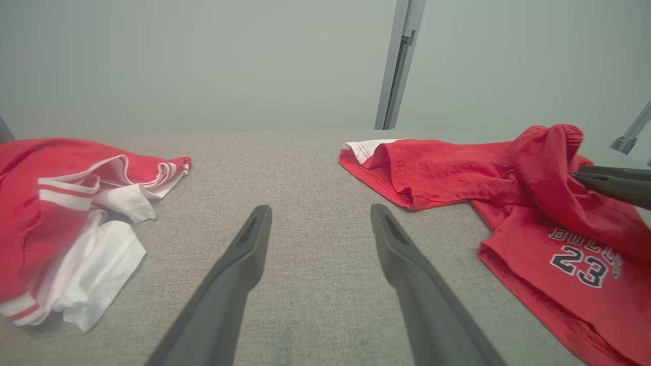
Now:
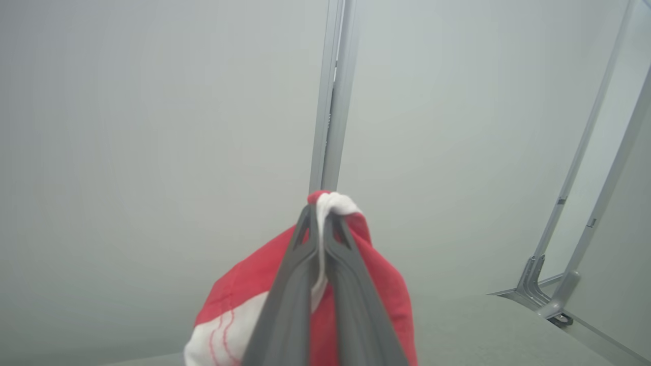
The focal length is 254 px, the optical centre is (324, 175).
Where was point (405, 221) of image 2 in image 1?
[485, 71]
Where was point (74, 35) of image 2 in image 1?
out of view
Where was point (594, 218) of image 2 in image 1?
out of view
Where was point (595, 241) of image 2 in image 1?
out of view
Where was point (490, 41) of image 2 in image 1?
out of view
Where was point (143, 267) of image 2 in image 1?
[258, 86]
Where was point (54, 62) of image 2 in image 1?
out of view
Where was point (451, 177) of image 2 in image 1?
[546, 24]
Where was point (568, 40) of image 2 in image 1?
out of view
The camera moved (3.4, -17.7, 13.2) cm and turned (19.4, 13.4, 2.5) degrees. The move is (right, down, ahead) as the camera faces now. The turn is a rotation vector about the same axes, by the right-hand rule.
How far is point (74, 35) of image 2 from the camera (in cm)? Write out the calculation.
Match in image 1: out of view, so can't triangulate
Estimated depth ≈ 34.7 cm
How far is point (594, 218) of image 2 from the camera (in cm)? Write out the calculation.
Match in image 1: out of view, so can't triangulate
Estimated depth ≈ 85.5 cm
